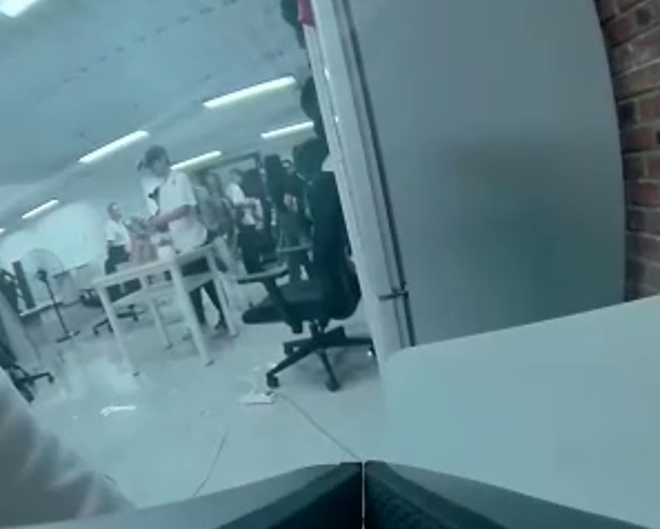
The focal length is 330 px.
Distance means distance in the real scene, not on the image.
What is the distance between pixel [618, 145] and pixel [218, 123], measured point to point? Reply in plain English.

I get 3.36 m.

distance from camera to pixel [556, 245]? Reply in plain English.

Maybe 0.56 m.

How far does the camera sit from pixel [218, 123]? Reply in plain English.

3.19 m, roughly.

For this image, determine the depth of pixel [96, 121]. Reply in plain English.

The camera is 3.15 m from pixel [96, 121].

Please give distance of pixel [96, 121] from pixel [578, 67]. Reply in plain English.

Straight line: 4.13 m.

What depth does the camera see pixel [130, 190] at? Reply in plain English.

Depth: 3.25 m.

